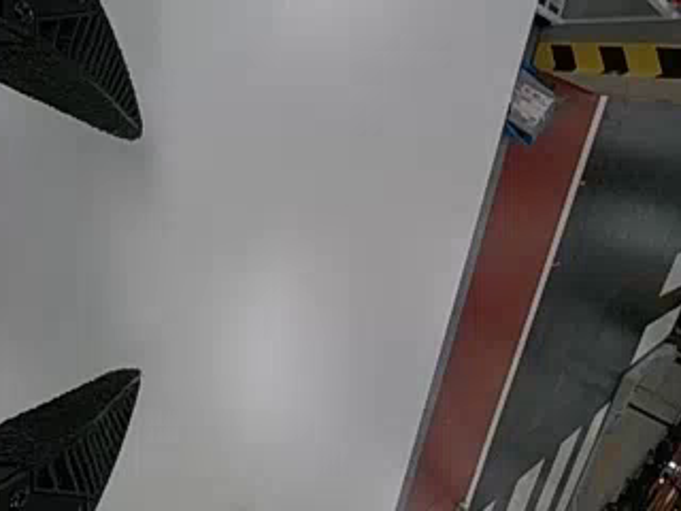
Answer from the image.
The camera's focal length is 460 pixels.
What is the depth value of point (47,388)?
22.8 cm.

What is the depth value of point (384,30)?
29.7 cm.

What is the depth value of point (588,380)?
444.6 cm.

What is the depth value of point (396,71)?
31.7 cm.

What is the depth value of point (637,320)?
513.4 cm.

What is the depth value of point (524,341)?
285.2 cm.

